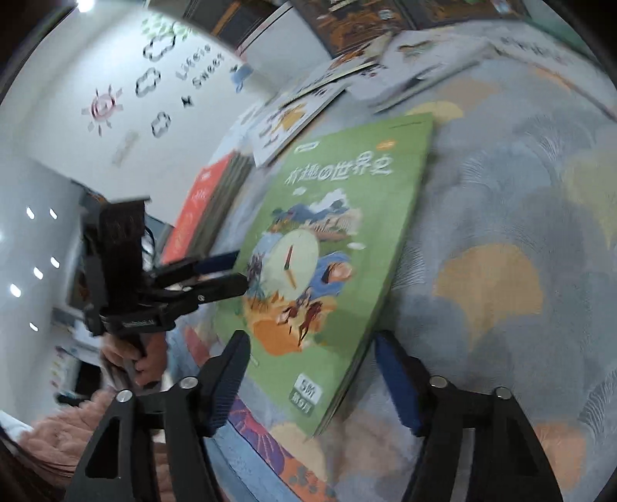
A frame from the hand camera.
<question>Guess how far the patterned counter at (501, 232) is from the lens. Measure in inches.</question>
<answer>3.4 inches</answer>
<question>I'd like the distance from the camera to point (201, 358). Measure in inches.</question>
<answer>9.8 inches</answer>
<question>Between point (412, 270) and the patterned counter at (501, 232), how far is it in inches?</question>
<answer>2.1 inches</answer>
